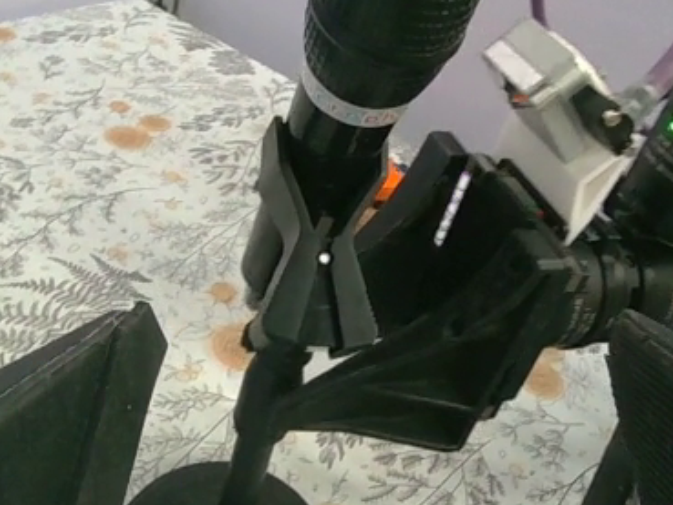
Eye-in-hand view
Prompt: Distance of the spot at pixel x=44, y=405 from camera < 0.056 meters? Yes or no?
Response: no

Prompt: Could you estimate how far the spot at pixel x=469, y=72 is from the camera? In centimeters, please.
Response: 83.3 centimeters

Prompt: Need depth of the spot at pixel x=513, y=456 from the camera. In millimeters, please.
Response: 513 millimeters

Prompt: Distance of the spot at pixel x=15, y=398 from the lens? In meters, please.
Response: 0.101 meters

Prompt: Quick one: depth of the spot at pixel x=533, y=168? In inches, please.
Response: 11.5 inches

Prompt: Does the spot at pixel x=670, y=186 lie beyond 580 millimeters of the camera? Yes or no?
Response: no

